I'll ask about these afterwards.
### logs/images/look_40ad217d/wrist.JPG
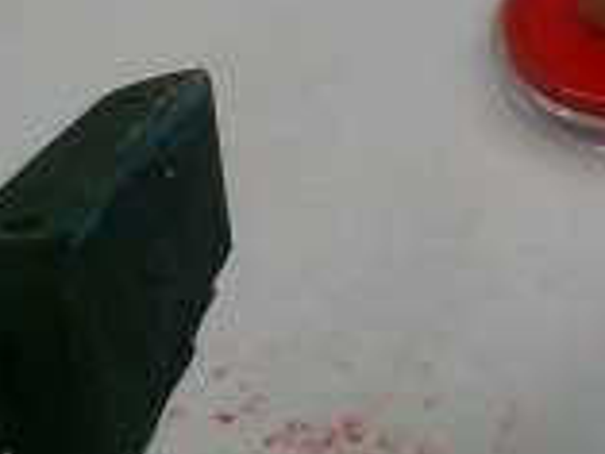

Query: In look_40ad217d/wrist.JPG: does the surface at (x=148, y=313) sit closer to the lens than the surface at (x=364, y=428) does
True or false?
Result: True.
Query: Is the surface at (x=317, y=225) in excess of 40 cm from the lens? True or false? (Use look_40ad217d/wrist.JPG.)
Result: False.
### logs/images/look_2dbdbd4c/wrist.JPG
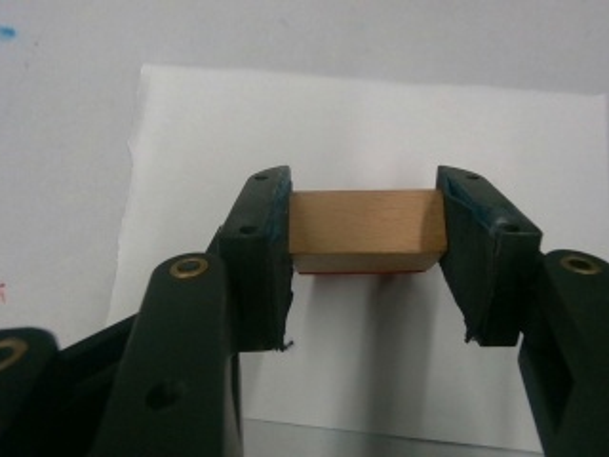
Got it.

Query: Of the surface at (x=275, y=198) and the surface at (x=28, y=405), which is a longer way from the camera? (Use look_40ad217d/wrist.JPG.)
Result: surface at (x=275, y=198)
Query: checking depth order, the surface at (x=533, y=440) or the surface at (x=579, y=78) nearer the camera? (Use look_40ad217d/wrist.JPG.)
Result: surface at (x=533, y=440)
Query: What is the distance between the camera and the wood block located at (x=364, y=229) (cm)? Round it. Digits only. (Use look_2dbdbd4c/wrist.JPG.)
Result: 9
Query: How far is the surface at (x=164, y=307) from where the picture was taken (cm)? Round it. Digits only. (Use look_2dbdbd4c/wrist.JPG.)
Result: 7
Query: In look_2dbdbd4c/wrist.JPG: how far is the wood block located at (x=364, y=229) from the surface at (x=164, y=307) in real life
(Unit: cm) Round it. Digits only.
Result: 5
